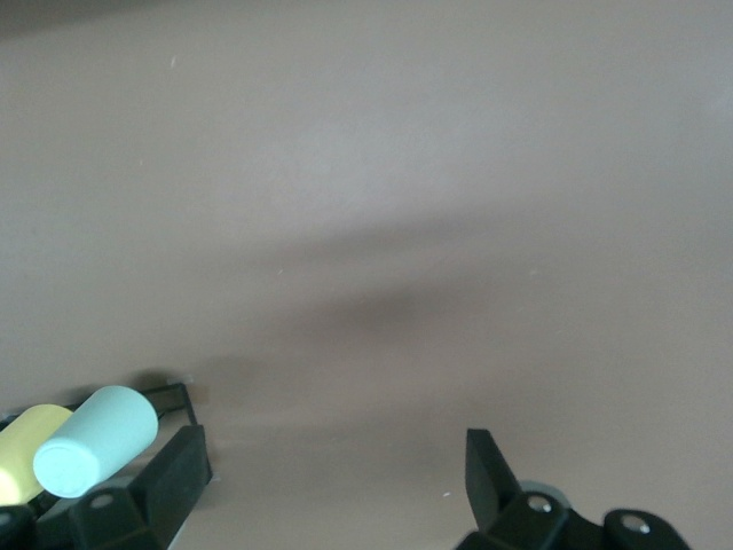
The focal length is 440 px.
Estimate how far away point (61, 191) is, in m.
0.49
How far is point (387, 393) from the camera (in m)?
0.53
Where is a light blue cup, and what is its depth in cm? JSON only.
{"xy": [112, 426], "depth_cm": 39.9}
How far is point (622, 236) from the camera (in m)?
0.50
